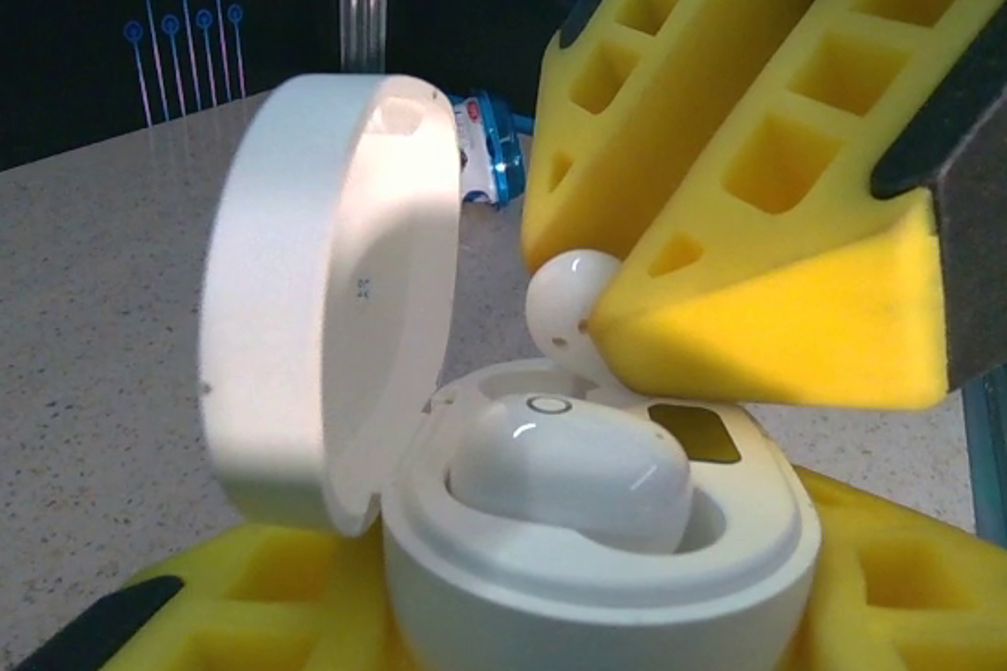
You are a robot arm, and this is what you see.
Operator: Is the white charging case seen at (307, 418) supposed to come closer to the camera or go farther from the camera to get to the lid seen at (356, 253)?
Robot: farther
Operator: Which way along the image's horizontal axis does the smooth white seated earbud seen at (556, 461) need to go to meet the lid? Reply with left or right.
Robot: left
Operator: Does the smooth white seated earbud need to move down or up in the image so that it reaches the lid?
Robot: up
